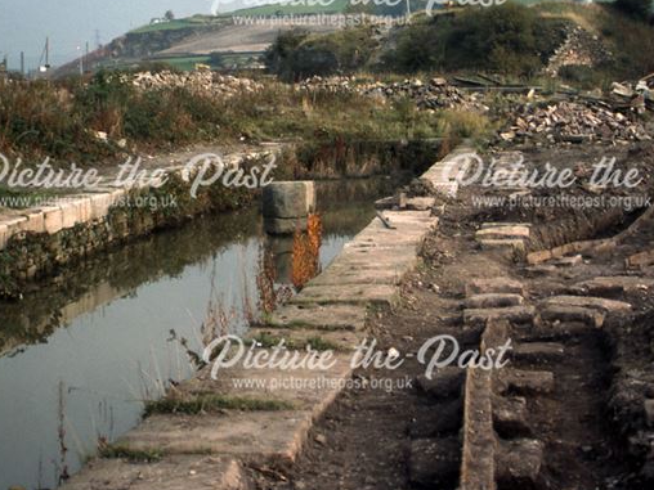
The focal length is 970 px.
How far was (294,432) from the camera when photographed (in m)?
4.39

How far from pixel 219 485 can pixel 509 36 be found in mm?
33491

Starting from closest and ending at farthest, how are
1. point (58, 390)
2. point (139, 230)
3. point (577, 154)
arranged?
point (58, 390) < point (139, 230) < point (577, 154)

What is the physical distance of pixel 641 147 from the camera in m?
14.1

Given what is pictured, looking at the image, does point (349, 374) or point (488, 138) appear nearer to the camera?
point (349, 374)

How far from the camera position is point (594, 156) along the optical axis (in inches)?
594

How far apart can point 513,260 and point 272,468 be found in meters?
4.79

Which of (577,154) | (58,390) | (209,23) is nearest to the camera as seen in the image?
(58,390)

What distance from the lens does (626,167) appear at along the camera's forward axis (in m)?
12.3

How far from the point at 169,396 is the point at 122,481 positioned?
942mm

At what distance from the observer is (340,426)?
4792 millimetres

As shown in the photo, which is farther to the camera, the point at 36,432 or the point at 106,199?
the point at 106,199

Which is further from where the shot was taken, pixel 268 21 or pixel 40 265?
pixel 268 21

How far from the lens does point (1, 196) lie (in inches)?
422

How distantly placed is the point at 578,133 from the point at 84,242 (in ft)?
35.0

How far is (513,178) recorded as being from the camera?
13.2 m

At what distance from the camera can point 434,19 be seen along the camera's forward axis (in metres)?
38.7

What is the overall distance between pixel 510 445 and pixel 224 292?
223 inches

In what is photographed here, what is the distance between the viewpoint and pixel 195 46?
66847mm

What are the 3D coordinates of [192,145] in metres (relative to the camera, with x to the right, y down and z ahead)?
(-2.40, -1.78, 17.26)

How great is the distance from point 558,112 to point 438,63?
1618 centimetres

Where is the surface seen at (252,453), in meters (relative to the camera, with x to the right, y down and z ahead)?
(-0.31, 0.88, 4.19)

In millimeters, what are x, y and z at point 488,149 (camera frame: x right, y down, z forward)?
(2888, -1703, 17085)
